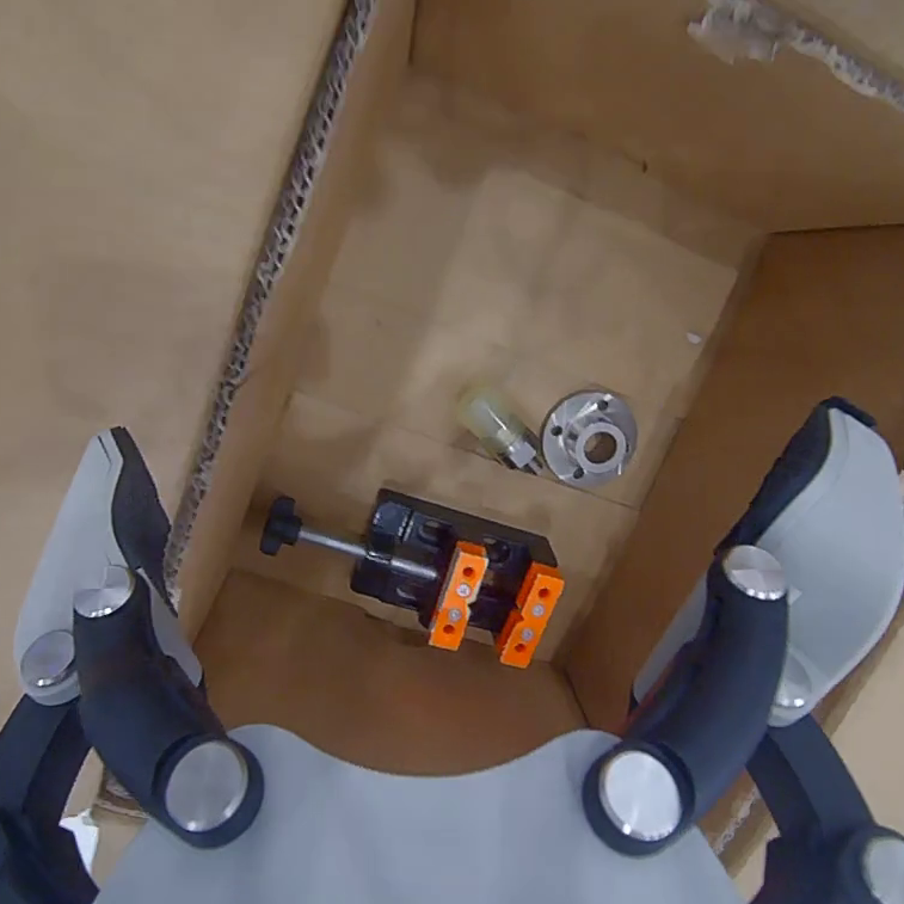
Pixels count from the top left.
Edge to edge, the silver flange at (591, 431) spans 5.5 centimetres.
